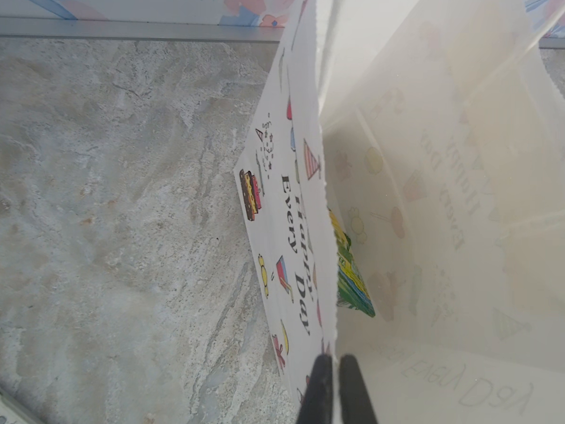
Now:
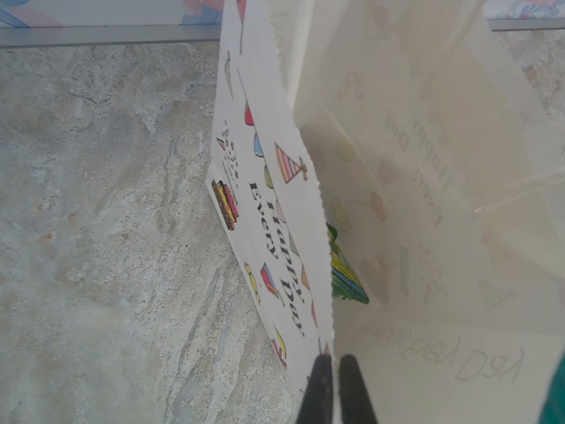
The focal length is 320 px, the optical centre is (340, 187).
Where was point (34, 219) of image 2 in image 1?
[76, 203]
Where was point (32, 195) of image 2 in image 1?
[75, 180]
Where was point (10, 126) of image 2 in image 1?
[57, 113]
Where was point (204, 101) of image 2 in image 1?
[238, 100]
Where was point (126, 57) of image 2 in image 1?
[167, 53]
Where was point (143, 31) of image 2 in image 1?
[183, 29]
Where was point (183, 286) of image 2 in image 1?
[213, 277]
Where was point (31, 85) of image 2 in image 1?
[77, 75]
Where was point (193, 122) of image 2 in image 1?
[227, 120]
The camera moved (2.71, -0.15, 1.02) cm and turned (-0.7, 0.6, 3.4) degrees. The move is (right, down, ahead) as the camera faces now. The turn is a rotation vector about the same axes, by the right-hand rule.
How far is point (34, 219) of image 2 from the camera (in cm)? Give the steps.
Match in image 1: (76, 203)
Lens distortion: small
Corrected for the turn = (76, 203) rotated by (0.7, -0.6, -3.4) degrees = (72, 215)
Shift in x = 72 - 34 = 38 px
Pixels from centre = 72 - 340 = -268 px
Depth = (focal length * move right - pixels from centre * move ahead) / shift = (320 * 2.71 - (-268) * 1.02) / 38 = (867.2 - (-273.36)) / 38 = 1140.56 / 38 = 30.0 cm
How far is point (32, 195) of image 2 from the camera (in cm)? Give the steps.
Match in image 1: (75, 180)
Lens distortion: small
Corrected for the turn = (75, 180) rotated by (0.7, -0.6, -3.4) degrees = (69, 192)
Shift in x = 69 - 32 = 37 px
Pixels from centre = 69 - 340 = -271 px
Depth = (focal length * move right - pixels from centre * move ahead) / shift = (320 * 2.71 - (-271) * 1.02) / 37 = (867.2 - (-276.42)) / 37 = 1143.62 / 37 = 30.9 cm
